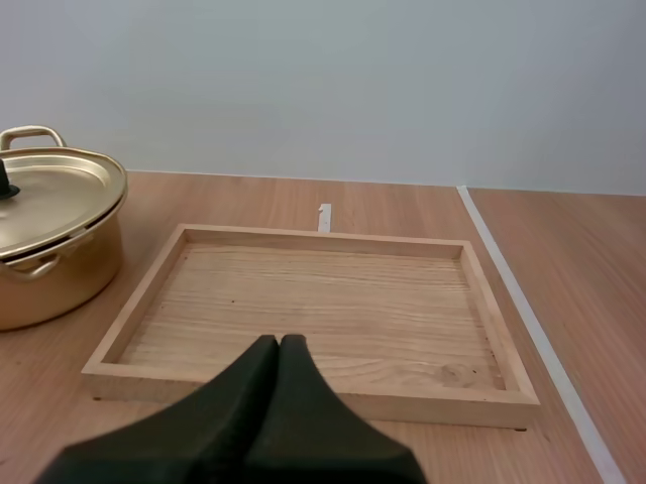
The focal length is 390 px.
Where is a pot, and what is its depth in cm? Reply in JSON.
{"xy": [62, 192], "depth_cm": 29.0}
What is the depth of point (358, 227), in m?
0.40
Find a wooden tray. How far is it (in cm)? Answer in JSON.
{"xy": [398, 315], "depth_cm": 28.9}
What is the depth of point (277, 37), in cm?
39.0
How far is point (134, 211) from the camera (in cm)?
40.8
